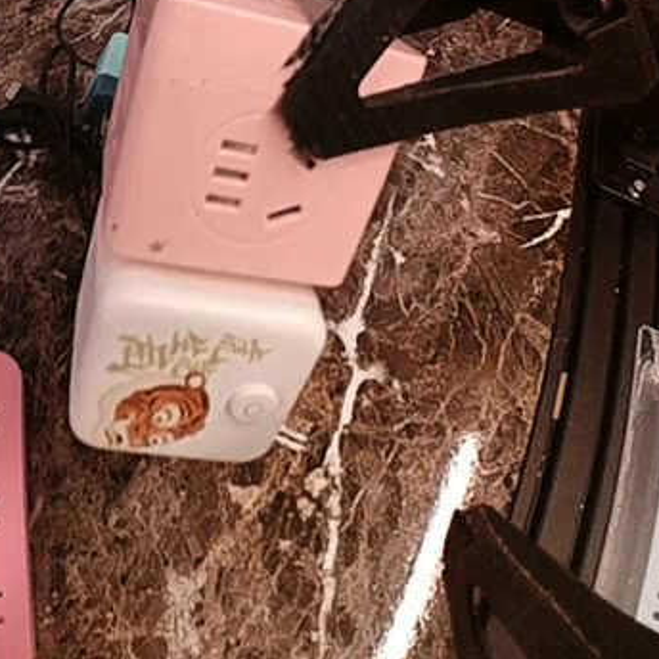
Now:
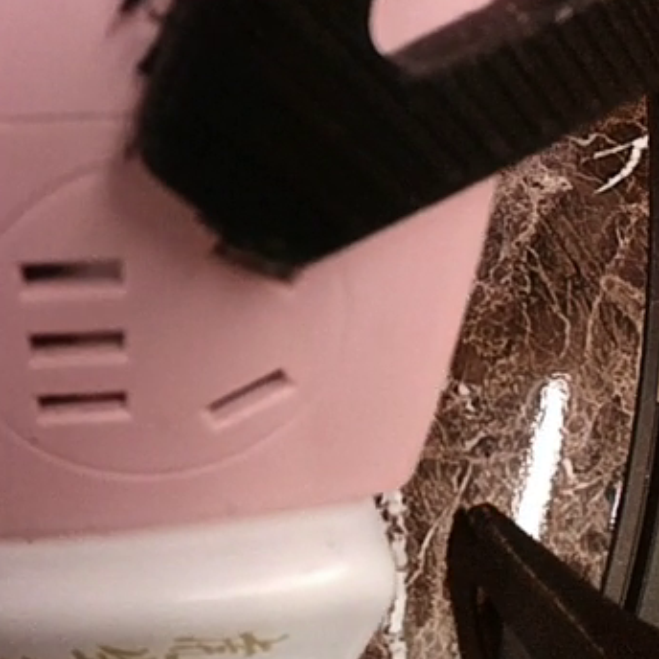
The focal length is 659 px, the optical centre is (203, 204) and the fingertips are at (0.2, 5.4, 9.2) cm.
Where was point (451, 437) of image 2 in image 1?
[382, 420]
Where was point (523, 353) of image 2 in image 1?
[446, 363]
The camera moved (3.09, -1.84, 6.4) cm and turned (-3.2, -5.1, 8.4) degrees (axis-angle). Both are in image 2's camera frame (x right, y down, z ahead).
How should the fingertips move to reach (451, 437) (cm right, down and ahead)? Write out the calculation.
In image 1: (382, 420)
Lens distortion: too large to triangulate
Estimated depth ≈ 23.7 cm
Right of the camera ≈ 9.8 cm
Down from the camera ≈ 9.2 cm
Offset = (right, down, depth) - fingertips = (9.8, 9.2, 23.7) - (0.2, 5.4, 9.2) = (9.6, 3.8, 14.5) cm
Between the fingers? no
